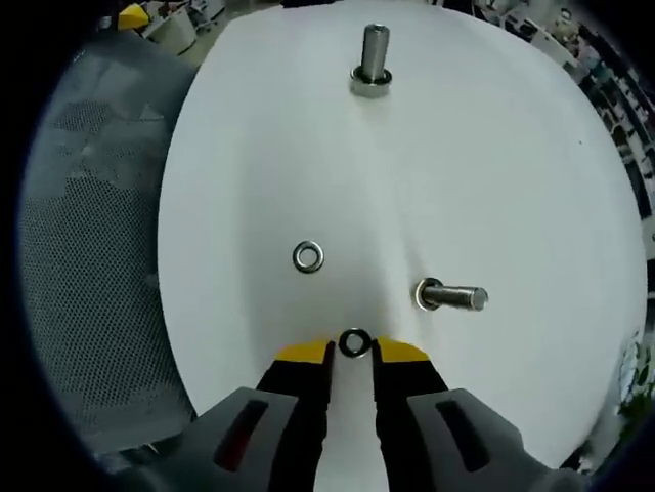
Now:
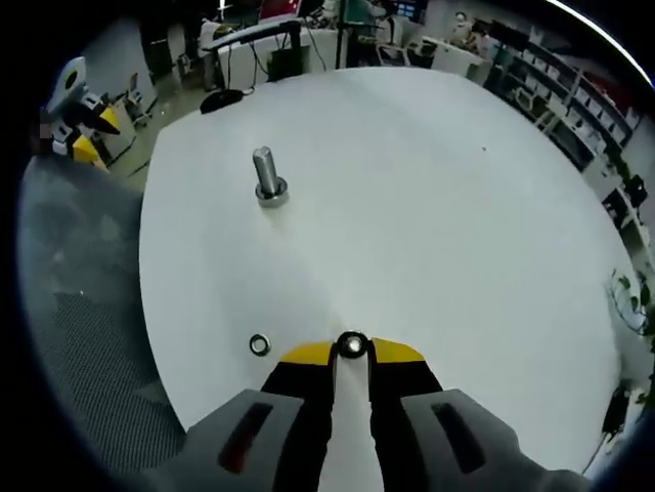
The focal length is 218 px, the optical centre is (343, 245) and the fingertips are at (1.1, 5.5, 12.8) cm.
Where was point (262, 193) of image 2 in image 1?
[359, 77]
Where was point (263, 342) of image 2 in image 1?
[313, 254]
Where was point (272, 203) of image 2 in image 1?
[368, 92]
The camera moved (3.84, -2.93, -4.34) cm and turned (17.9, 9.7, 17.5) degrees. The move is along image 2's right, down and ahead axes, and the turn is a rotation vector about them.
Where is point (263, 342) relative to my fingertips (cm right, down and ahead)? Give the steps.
Same point in image 1: (313, 254)
Lens distortion: too large to triangulate
Depth by eye ≈ 16.2 cm
Right of the camera ≈ -6.8 cm
Down from the camera ≈ 8.2 cm
Offset = (right, down, depth) - fingertips = (-6.8, 8.2, 16.2) - (1.1, 5.5, 12.8) = (-7.9, 2.7, 3.4) cm
Between the fingers? no
